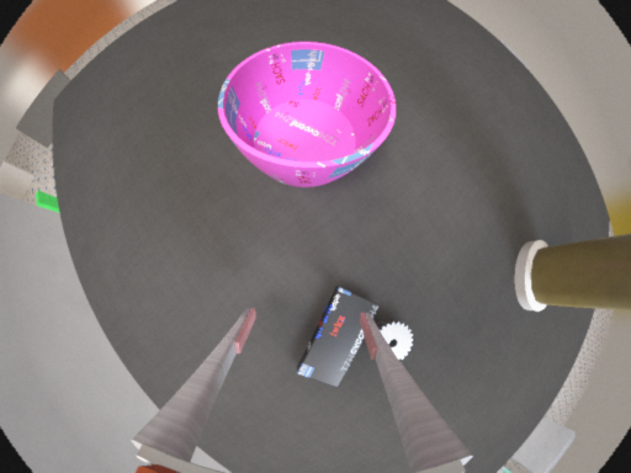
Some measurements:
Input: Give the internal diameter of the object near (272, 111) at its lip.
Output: 0.119 m.
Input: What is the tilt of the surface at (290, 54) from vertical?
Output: 5 degrees.
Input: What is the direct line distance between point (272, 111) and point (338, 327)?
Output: 0.204 m.
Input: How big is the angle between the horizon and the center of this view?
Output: 81 degrees.
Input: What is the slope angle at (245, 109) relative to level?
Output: 78 degrees.
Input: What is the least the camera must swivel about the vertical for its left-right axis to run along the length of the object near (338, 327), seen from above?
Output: 65 degrees.
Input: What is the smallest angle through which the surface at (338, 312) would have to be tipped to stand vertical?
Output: 90 degrees.
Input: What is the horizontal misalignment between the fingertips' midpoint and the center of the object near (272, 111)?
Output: 0.151 m.
